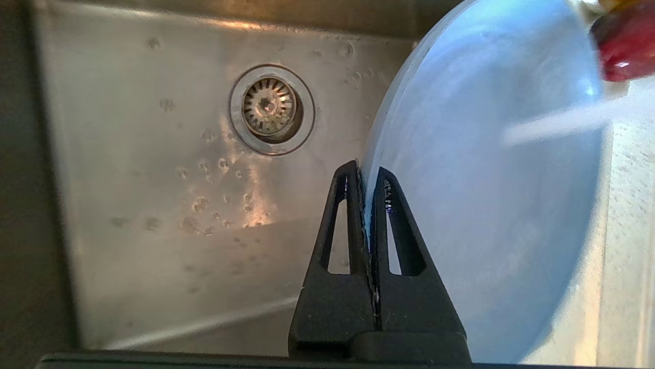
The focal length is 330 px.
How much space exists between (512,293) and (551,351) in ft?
0.951

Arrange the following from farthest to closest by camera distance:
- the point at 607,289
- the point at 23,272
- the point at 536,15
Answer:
the point at 607,289
the point at 23,272
the point at 536,15

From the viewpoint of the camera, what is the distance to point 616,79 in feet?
1.191

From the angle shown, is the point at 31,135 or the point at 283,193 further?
the point at 283,193

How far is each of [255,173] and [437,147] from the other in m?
0.319

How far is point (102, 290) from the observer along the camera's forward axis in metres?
0.373

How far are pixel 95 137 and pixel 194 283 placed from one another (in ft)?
0.664

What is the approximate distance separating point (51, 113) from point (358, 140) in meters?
0.380

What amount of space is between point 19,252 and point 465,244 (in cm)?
32.5

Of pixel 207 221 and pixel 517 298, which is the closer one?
pixel 517 298

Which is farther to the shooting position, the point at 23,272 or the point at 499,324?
the point at 23,272

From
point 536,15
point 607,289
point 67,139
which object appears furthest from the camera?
point 607,289

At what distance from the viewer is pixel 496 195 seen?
19.6 cm

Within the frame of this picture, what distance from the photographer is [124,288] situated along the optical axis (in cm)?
38.3

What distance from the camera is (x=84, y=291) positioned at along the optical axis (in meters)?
0.365

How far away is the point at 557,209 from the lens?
0.694 feet

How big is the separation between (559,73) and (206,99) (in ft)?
1.200

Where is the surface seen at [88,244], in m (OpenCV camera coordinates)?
(-0.262, 0.063, 0.366)

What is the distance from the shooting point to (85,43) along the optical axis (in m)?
0.357

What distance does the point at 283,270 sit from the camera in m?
0.479

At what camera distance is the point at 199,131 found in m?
0.416

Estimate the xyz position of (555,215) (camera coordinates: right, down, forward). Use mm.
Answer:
(144, 18, 211)

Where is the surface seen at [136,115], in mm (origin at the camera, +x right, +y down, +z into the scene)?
(-219, -82, 383)
